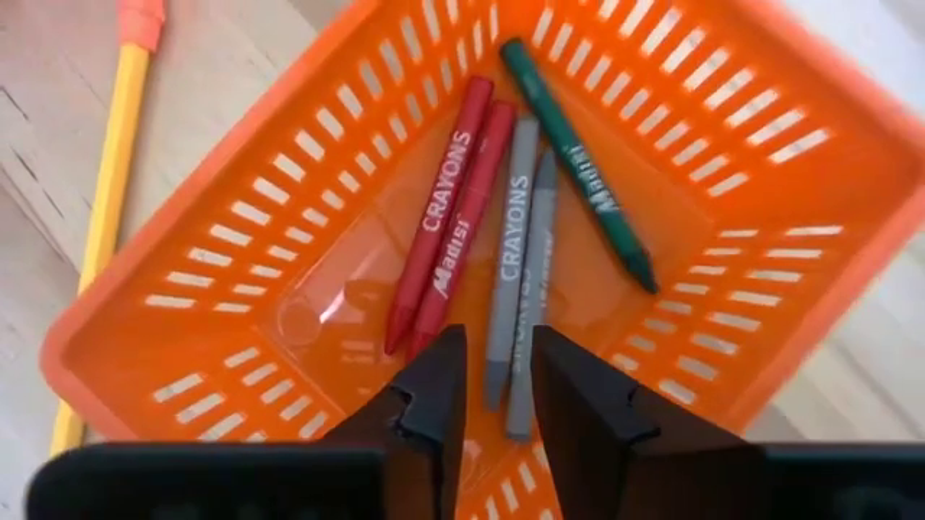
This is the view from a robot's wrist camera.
> left/right distance from the fingertips to the green crayon @ <570, 149>
[cm]
Approximately 2.3 centimetres right.
> How much up or down, in tool terms, separates the jaws' aim from the grey crayon @ <541, 239> (cm)?
Target offset 1.4 centimetres up.
> How far left/right, up/down and in/out from the fingertips is the long yellow pencil (cm)?
Head 11.4 centimetres left, 7.4 centimetres up and 7.0 centimetres forward.
> Which way must you shift to be aligned with the orange bin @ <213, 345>: left or right?
Going by the photo, left.
> From the jaws, how far left or right is the grey crayon @ <541, 239> (cm)?
My estimate is 1.4 centimetres right.
> would 4 centimetres of forward travel leave the gripper short of the green crayon @ <570, 149>
Yes.
> How far is it, along the gripper's heading, from the fingertips to the grey crayon @ <541, 239> (cm)?
Estimated 3.8 centimetres.
> What advance is still needed to bring the fingertips level with the orange bin (cm)?
Close to 1.5 centimetres.
